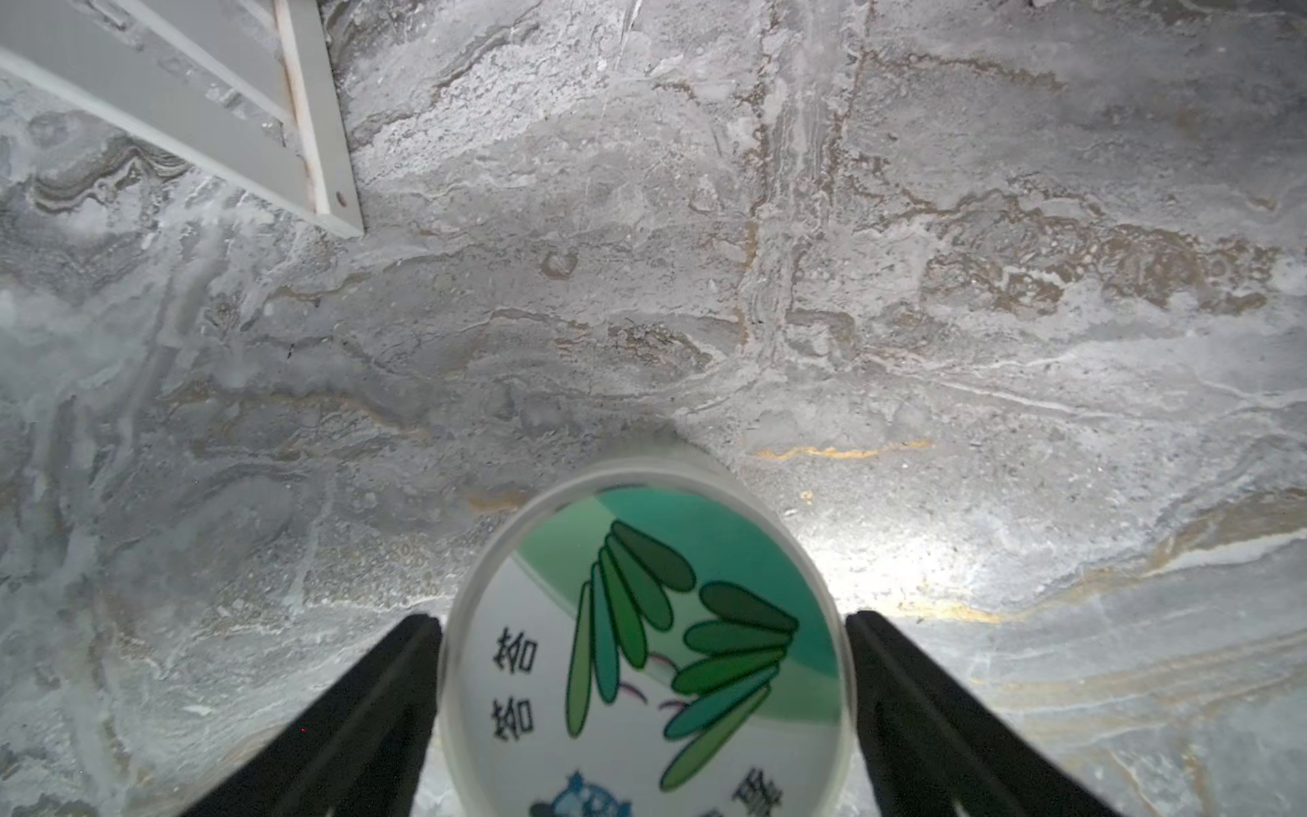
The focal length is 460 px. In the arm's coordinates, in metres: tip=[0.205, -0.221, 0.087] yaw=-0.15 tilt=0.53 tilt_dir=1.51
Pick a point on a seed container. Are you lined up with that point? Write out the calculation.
Seed container: at (648, 658)
Where the gripper would land: (644, 642)
Offset right in the picture ≈ 0.001 m
Offset up in the picture ≈ 0.000 m
Picture right, in the arm's axes = (cos(yaw), sin(yaw)) = (cos(-0.15), sin(-0.15)) = (0.989, -0.149)
Picture up, in the arm's axes = (-sin(yaw), cos(yaw)) = (0.149, 0.989)
Move = offset right × picture right + offset up × picture up = 0.001 × (0.989, -0.149) + 0.000 × (0.149, 0.989) = (0.001, 0.000) m
Target = tip + move = (0.205, -0.221) + (0.001, 0.000) = (0.206, -0.221) m
Distance to move = √(0.001² + 0.000²) = 0.001 m
Lined up (within 0.02 m)? 0.001 < 0.02, so yes
